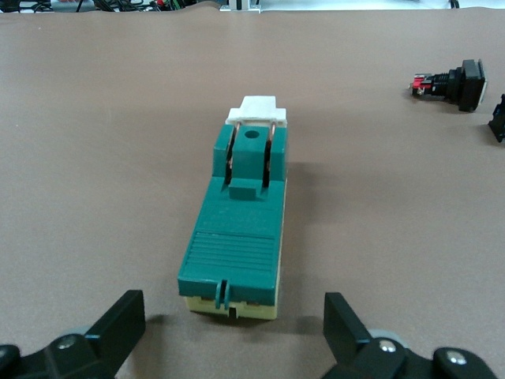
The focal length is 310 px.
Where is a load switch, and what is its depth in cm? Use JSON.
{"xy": [241, 229], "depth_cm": 15.1}
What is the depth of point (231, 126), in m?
0.192
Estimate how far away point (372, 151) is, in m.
0.249
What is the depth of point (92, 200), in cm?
21.2
